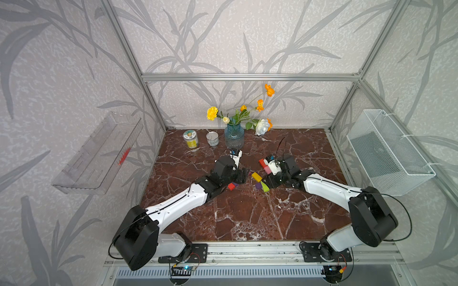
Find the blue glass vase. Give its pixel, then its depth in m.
(234, 134), 1.038 m
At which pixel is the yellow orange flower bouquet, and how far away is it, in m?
(262, 126), 0.851 m
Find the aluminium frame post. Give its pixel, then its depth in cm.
(153, 104), 108.0 cm
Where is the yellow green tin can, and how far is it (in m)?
(191, 136), 1.070 m
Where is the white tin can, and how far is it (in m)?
(212, 136), 1.107 m
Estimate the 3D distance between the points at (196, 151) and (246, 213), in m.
0.50
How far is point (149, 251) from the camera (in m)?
0.43
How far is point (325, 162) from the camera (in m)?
1.06
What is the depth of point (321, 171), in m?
1.02
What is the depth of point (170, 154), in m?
1.10
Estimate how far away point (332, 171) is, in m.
1.02
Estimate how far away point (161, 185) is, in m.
0.96
